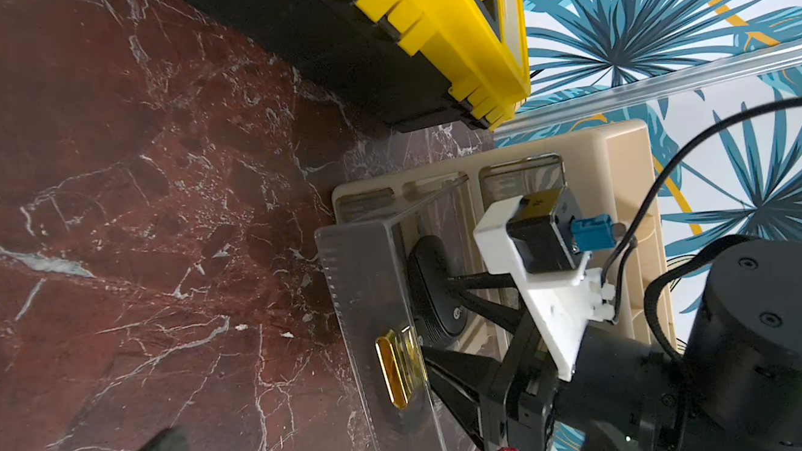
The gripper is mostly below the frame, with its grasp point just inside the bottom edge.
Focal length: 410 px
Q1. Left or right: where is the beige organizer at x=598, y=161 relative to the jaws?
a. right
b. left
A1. a

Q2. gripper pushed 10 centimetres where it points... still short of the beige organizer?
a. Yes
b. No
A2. a

